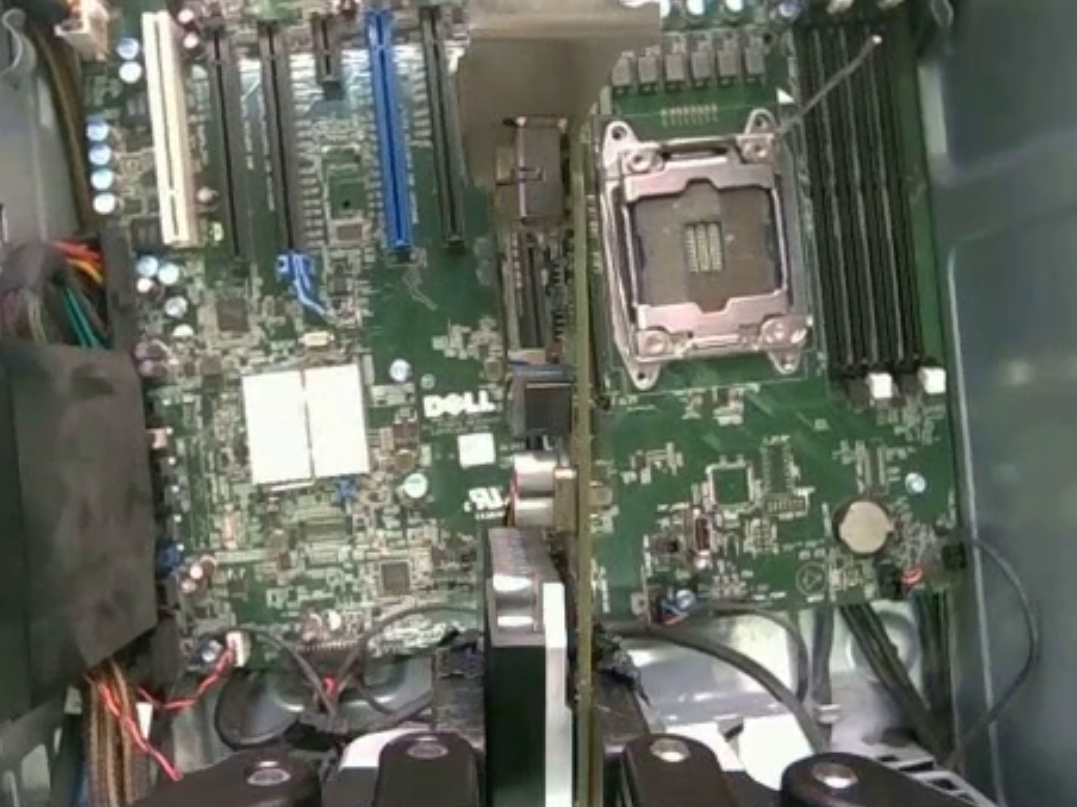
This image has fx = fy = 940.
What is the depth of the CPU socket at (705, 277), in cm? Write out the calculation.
True span ~ 8.3 cm
Edges: (692, 140), (714, 356)
Span in the image = sqrt((714 - 692)**2 + (356 - 140)**2) = 217 px
Distance from the camera = focal length * true span / span in the image = 940 * 8.3 / 217 = 36.0 cm
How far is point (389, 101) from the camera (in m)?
0.35
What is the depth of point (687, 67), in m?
0.36
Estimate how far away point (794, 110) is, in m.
0.36
